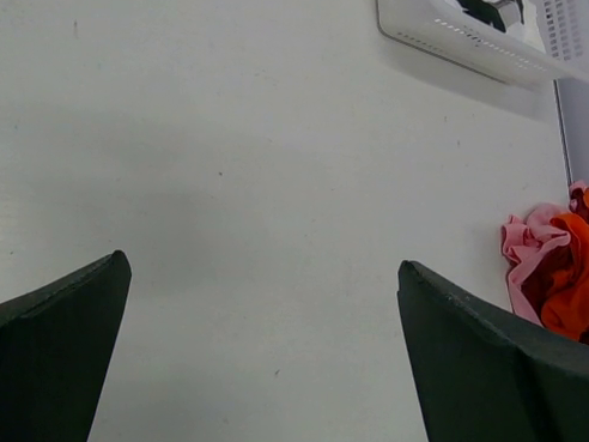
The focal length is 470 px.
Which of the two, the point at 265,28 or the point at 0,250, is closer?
the point at 0,250

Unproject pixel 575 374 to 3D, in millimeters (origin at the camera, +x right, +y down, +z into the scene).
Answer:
(38, 21, 65)

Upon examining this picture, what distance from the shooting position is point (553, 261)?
0.597 meters

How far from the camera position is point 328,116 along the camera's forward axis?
0.489 m

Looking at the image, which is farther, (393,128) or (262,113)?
(393,128)

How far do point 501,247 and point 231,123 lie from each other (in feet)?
1.314

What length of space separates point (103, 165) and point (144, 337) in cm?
13.4

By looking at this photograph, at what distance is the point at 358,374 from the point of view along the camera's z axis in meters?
0.457

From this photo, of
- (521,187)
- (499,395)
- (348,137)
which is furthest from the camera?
(521,187)

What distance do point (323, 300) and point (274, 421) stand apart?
0.379 ft

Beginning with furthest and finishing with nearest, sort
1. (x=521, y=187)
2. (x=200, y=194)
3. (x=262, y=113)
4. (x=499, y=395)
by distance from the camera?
1. (x=521, y=187)
2. (x=262, y=113)
3. (x=200, y=194)
4. (x=499, y=395)

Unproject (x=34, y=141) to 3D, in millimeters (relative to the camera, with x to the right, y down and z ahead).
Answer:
(-188, -57, 329)

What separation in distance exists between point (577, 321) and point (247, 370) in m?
0.429

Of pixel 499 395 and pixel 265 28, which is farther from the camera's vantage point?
pixel 265 28

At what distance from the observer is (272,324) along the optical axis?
1.354ft

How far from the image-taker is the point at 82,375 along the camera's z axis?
11.5 centimetres

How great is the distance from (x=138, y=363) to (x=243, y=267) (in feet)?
0.377

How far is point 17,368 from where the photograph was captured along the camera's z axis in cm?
8.7

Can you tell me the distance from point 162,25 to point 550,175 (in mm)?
608

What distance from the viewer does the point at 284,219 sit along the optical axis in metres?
0.438

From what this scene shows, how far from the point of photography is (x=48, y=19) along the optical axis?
34.8 cm

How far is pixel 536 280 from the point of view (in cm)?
60.6

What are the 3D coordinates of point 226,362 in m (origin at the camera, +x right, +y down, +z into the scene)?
(-0.056, 0.116, 0.384)
